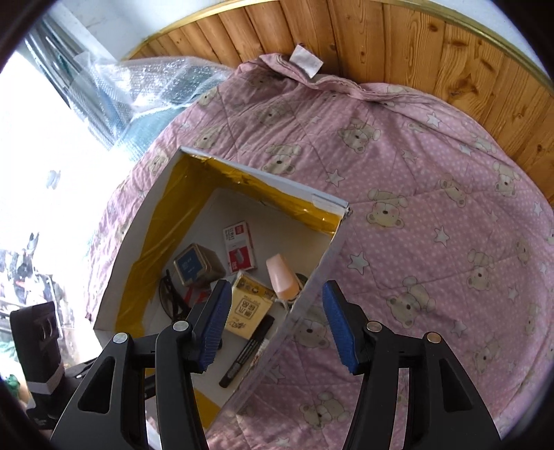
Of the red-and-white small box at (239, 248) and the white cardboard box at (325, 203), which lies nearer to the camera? The white cardboard box.
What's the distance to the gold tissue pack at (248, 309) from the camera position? Around 24.3 cm.
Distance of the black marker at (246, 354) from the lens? Around 24.6 cm.
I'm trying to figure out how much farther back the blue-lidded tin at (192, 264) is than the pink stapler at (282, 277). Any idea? Around 3.7 cm.
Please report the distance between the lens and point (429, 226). Around 23.7 cm.
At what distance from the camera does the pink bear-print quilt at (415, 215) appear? Around 24.8 cm.
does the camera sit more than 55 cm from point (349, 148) No.
